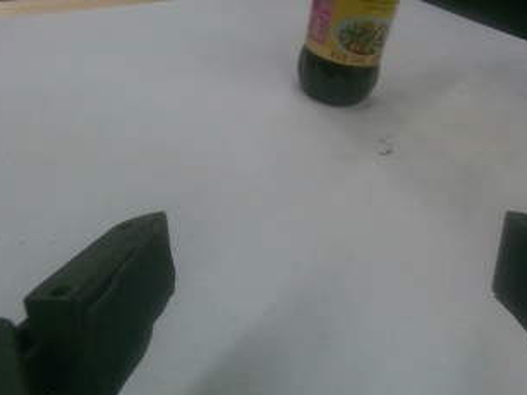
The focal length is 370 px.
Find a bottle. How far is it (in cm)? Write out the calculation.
Pixel: (349, 28)
Edge pixels: (305, 38), (380, 56)
Size in the image = sqrt((380 - 305)^2 + (56 - 38)^2) = 77 px
True size ≈ 5.7 cm
Distance = focal length * true size / size in the image = 370 * 5.7 / 77 = 27.4 cm
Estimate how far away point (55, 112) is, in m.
0.232
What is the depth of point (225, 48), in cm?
34.2
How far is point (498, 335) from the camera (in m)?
0.170
